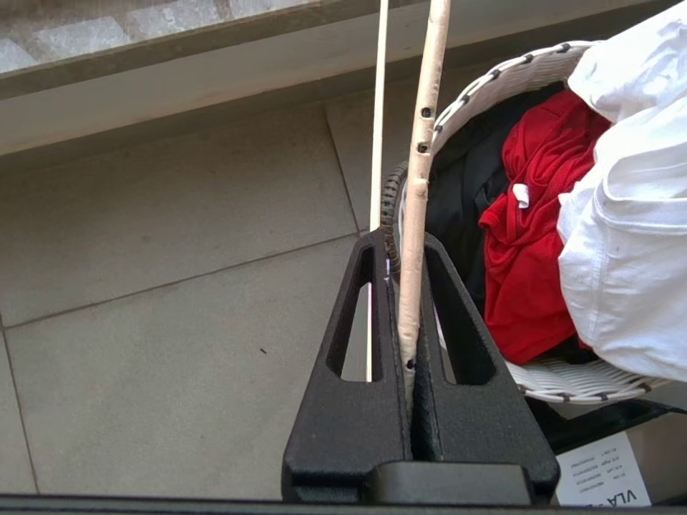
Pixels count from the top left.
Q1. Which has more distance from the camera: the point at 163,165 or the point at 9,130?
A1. point at 163,165

